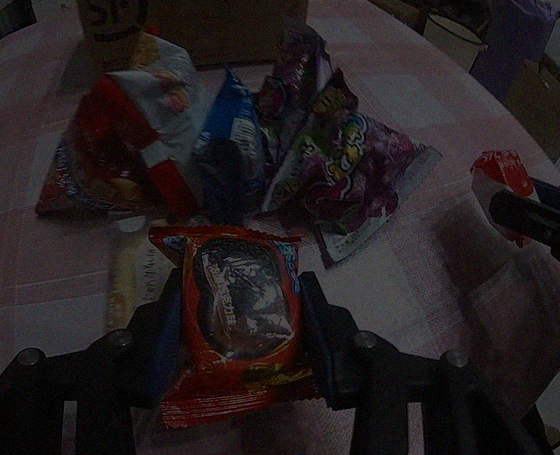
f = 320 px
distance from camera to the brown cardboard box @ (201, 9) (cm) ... 24.4
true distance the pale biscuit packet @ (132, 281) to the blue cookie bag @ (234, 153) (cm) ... 8.5
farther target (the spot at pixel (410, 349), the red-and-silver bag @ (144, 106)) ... spot at pixel (410, 349)
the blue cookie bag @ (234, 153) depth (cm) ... 14.1
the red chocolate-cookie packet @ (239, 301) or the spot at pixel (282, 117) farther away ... spot at pixel (282, 117)
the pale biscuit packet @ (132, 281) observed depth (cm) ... 15.2
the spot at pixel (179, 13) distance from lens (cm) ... 23.9
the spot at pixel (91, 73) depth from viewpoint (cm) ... 30.6
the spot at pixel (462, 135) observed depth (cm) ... 29.6
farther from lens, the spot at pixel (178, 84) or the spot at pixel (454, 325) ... spot at pixel (454, 325)
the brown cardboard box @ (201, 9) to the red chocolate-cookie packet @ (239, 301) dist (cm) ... 27.8
